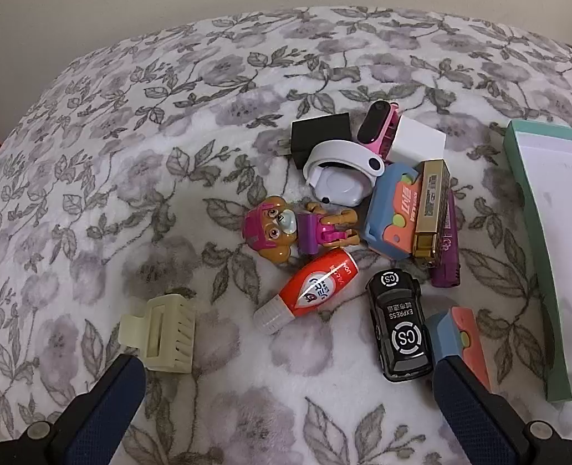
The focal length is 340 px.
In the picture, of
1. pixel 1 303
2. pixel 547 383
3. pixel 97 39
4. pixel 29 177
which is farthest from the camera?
pixel 97 39

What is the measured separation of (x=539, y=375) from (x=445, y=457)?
84 mm

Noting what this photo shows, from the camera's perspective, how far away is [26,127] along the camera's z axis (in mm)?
505

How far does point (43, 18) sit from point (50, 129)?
0.431m

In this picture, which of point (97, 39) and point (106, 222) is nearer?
point (106, 222)

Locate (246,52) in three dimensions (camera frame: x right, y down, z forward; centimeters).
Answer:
(-5.3, -24.7, 41.8)

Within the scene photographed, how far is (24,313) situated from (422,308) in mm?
373

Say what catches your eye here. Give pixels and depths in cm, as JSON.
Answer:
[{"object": "floral blanket", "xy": [233, 434], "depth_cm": 18.8}, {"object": "gold box", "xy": [430, 207], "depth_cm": 21.4}, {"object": "red-and-white tube", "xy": [311, 292], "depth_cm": 21.0}, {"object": "pink-white watch", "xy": [343, 160], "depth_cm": 22.6}, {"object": "black toy car", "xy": [399, 325], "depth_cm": 18.1}, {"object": "blue-orange case", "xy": [392, 218], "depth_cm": 21.7}]

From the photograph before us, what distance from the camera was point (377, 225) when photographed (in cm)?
21.3

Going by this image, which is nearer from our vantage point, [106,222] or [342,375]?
[342,375]

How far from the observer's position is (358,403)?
18.5cm

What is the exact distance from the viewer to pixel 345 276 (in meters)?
0.215

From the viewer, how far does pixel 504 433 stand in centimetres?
5.9

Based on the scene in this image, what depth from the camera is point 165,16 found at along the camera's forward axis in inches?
21.55

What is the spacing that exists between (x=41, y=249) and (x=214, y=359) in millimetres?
258

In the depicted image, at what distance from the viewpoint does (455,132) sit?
0.278 m

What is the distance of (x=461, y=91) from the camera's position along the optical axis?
0.981 feet

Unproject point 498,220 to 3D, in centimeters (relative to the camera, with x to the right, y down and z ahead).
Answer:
(16.4, -1.2, 22.8)
